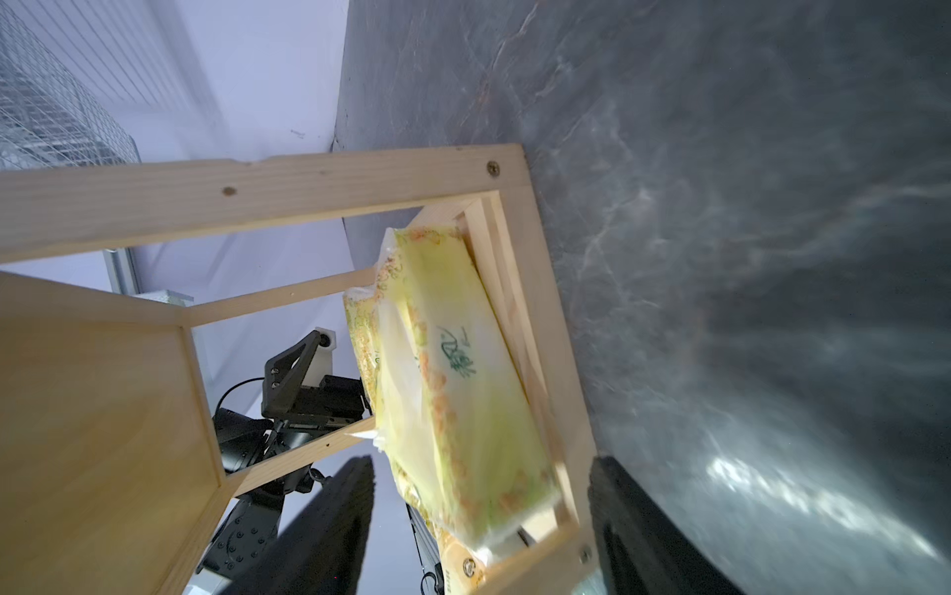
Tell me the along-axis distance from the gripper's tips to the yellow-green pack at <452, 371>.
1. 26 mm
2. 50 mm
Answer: 2
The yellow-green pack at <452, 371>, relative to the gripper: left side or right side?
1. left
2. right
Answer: 1
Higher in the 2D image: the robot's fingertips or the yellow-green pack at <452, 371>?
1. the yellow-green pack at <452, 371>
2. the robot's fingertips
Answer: 1
